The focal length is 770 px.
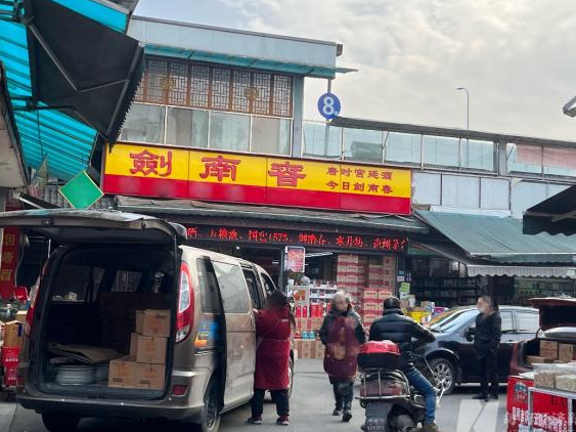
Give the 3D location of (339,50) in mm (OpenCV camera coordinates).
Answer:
(1522, -4919, 22805)

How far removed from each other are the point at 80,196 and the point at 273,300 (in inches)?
204

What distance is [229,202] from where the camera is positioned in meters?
19.9

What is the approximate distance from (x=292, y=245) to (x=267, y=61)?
547cm

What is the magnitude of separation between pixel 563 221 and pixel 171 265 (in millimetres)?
4164

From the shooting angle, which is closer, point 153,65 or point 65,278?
point 65,278

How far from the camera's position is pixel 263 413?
990 centimetres

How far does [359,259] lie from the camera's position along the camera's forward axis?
2034cm

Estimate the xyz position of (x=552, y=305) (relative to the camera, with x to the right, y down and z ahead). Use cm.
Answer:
(320, 108, 941)

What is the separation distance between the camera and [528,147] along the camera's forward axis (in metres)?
24.5

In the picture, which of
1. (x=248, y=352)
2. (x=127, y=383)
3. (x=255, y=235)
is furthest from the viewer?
(x=255, y=235)

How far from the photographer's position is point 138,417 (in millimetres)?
7207

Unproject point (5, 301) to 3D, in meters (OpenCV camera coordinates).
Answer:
(-5.41, 1.64, 14.61)

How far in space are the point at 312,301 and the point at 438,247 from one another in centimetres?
416

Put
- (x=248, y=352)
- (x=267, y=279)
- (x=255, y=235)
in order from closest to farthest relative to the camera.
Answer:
(x=248, y=352) → (x=267, y=279) → (x=255, y=235)

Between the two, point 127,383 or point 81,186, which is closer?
point 127,383

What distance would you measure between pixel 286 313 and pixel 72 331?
2433mm

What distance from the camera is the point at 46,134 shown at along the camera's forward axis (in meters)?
12.5

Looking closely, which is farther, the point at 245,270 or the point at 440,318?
the point at 440,318

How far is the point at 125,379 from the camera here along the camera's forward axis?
293 inches

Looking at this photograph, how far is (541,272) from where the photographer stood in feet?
63.6

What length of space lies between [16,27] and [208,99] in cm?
1395

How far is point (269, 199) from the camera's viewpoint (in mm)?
20317
